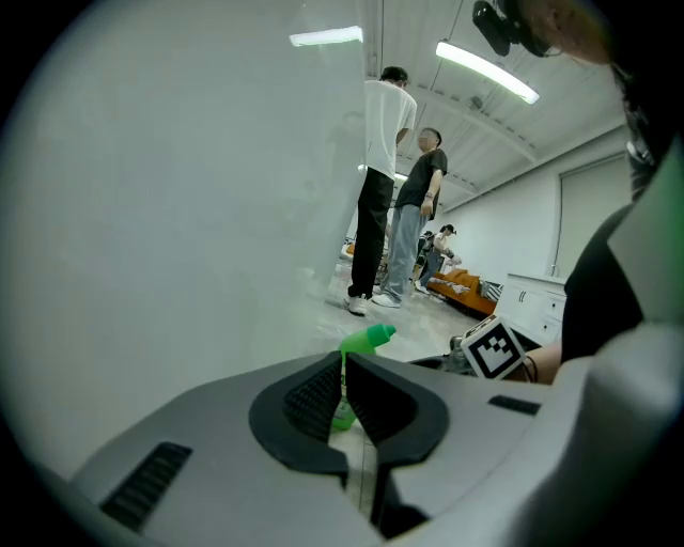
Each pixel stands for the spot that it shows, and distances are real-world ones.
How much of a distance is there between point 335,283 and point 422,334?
2.786ft

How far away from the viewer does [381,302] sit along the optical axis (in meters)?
1.220

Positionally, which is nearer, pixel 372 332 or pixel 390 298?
pixel 372 332

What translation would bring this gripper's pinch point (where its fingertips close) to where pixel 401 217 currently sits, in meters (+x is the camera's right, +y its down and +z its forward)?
(0.501, -0.529, 1.182)

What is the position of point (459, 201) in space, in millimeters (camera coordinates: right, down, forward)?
(3385, -2070, 3836)

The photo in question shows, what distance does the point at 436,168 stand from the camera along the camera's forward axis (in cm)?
107.5

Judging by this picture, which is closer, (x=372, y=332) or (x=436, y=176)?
(x=372, y=332)

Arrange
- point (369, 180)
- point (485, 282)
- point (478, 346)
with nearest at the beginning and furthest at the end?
point (478, 346)
point (369, 180)
point (485, 282)

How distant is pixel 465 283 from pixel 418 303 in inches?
69.72

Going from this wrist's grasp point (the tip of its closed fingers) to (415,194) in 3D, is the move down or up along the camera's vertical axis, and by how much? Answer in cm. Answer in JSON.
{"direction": "up", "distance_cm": 70.2}

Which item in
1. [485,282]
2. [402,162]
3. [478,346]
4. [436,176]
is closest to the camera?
[478,346]

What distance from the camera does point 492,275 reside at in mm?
2319

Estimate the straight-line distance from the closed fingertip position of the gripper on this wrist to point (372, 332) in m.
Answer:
0.122

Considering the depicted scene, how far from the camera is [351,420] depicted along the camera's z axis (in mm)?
232

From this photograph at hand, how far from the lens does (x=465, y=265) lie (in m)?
3.215

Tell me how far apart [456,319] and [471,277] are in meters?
1.746

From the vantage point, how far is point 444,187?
363.2 cm

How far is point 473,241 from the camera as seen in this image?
10.096 feet

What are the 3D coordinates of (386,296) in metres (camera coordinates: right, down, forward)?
(0.359, 0.190, 1.262)

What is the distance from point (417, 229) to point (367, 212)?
2.032 feet

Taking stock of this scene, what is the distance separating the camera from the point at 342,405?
0.221 metres

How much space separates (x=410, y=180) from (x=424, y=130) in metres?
0.565

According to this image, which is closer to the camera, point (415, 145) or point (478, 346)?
point (478, 346)

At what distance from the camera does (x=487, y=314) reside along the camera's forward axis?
193.8cm

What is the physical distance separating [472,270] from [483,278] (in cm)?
40.6

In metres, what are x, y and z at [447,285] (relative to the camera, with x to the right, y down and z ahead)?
(1.944, 0.237, 2.661)
